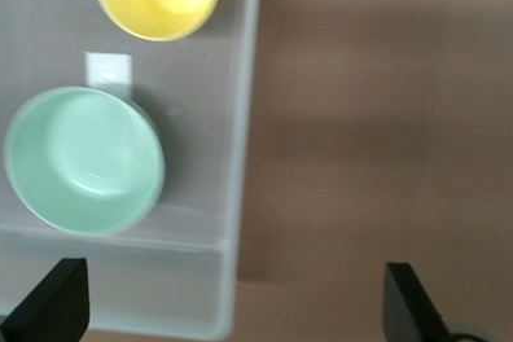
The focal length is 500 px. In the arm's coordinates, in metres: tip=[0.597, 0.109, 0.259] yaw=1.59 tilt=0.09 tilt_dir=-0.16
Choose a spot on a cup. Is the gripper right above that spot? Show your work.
Cup: pixel (82, 149)
Where the gripper would land: (262, 117)
Gap right in the picture ≈ -0.156 m
Gap up in the picture ≈ -0.025 m
Picture right, in the arm's axes = (cos(yaw), sin(yaw)) = (cos(1.59), sin(1.59)) = (-0.019, 1.000)
Picture up, in the arm's axes = (-sin(yaw), cos(yaw)) = (-1.000, -0.019)
Move = gap right × picture right + gap up × picture up = -0.156 × (-0.019, 1.000) + (-0.025) × (-1.000, -0.019) = (0.028, -0.156) m
Target = tip + move = (0.597, 0.109) + (0.028, -0.156) = (0.625, -0.047) m
Length of the move = √(0.028² + (-0.156)²) = 0.158 m
Lined up (within 0.02 m)? 0.158 ≥ 0.02, so no
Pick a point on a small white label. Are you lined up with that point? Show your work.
Small white label: pixel (108, 71)
Where the gripper would land: (262, 117)
Gap right in the picture ≈ -0.128 m
Gap up in the picture ≈ 0.041 m
Picture right, in the arm's axes = (cos(yaw), sin(yaw)) = (cos(1.59), sin(1.59)) = (-0.019, 1.000)
Picture up, in the arm's axes = (-sin(yaw), cos(yaw)) = (-1.000, -0.019)
Move = gap right × picture right + gap up × picture up = -0.128 × (-0.019, 1.000) + 0.041 × (-1.000, -0.019) = (-0.039, -0.129) m
Target = tip + move = (0.597, 0.109) + (-0.039, -0.129) = (0.558, -0.020) m
Length of the move = √((-0.039)² + (-0.129)²) = 0.135 m
Lined up (within 0.02 m)? 0.135 ≥ 0.02, so no
